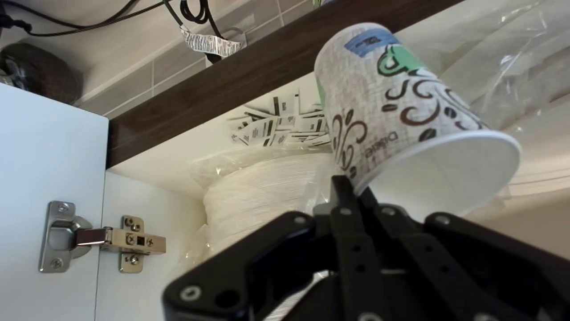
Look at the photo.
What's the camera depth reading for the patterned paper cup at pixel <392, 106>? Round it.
Roughly 15 centimeters

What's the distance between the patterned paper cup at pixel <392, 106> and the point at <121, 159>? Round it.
Roughly 27 centimeters

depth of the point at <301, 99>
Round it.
Roughly 27 centimeters

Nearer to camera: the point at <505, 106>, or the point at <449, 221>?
The point at <449, 221>

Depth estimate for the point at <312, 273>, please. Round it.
Roughly 13 centimeters

